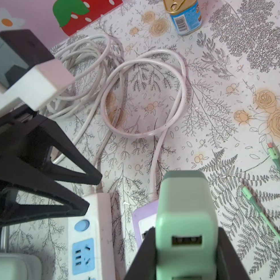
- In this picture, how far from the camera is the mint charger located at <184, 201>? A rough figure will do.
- 8 centimeters from the camera.
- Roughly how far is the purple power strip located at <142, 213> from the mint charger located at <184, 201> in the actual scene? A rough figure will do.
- Around 18 centimeters, point to point.
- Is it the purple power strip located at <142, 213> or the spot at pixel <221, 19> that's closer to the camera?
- Should be the purple power strip located at <142, 213>.
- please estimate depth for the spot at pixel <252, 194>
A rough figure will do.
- It's about 21 centimeters away.
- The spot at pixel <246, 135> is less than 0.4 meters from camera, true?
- yes
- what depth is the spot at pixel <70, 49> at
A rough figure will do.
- It's roughly 46 centimeters from the lens.
